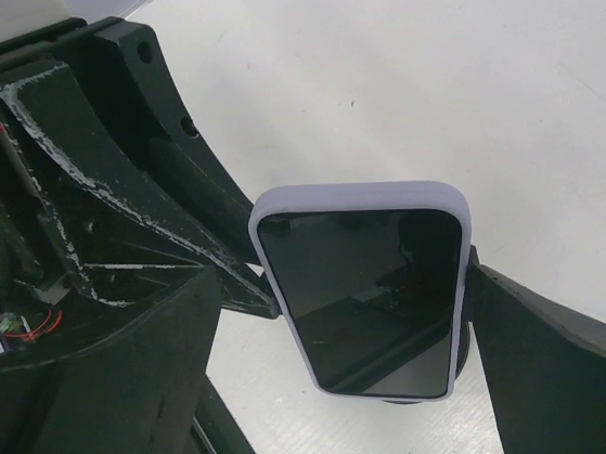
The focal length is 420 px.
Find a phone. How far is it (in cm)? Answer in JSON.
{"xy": [364, 260], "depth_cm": 14.7}
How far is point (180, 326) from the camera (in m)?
0.114
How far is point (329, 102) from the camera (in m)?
0.435
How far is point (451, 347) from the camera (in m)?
0.176
